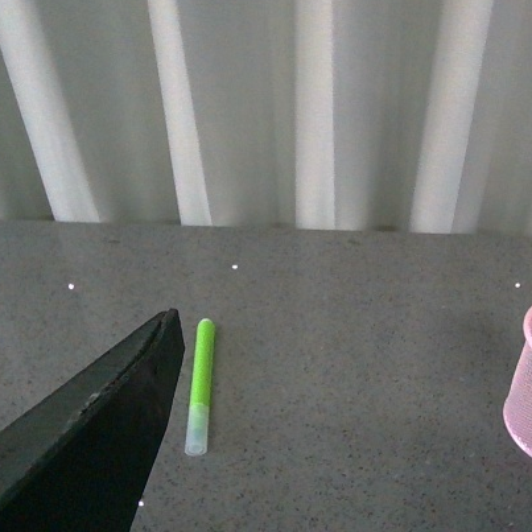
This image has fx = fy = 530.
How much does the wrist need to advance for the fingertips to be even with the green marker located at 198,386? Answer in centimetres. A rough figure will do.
About 23cm, forward only.
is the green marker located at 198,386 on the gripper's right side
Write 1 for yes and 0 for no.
0
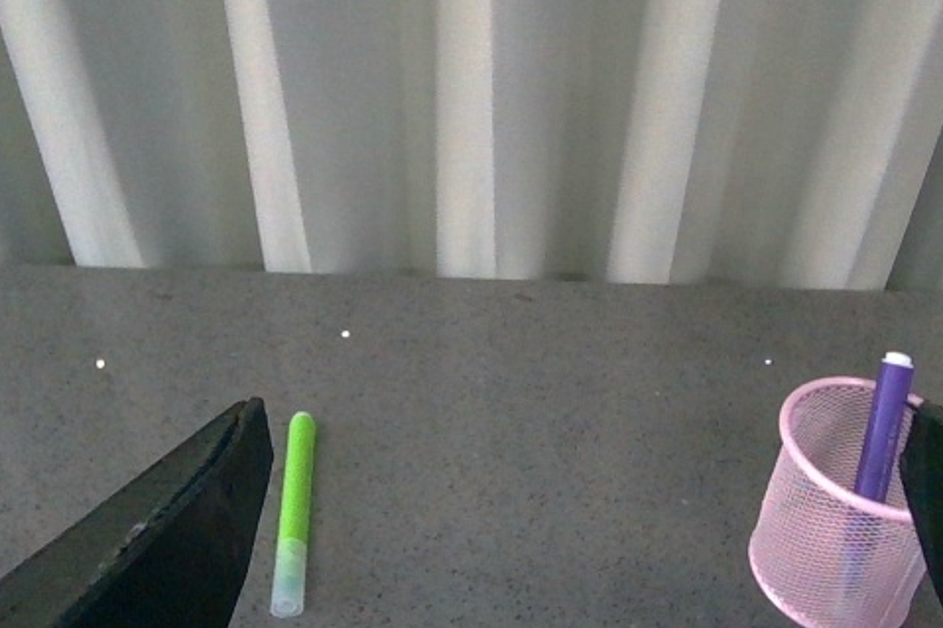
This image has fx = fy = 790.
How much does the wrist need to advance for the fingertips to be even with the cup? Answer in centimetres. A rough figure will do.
About 17cm, forward only.
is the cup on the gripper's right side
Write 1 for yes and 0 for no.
1
